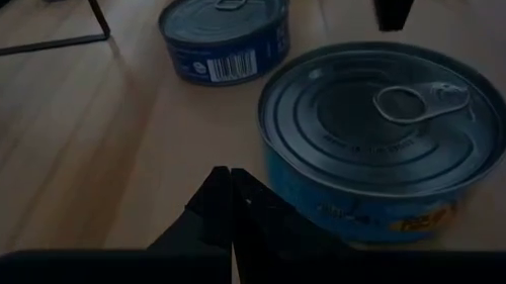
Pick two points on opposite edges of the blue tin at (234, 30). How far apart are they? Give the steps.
Actual span ≈ 7.6 cm
Opposite edges: (167, 48), (288, 17)
Apparent span = √((288 - 167)² + (48 - 17)²) = 125 px
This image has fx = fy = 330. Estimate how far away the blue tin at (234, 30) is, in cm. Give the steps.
Depth = focal length × actual span / apparent span = 330 × 7.6 / 125 = 20.1 cm
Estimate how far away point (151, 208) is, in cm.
15.2
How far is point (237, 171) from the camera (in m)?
0.10
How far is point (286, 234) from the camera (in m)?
0.06
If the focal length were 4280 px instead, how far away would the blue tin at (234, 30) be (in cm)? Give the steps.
Depth = focal length × actual span / apparent span = 4280 × 7.6 / 125 = 260.2 cm
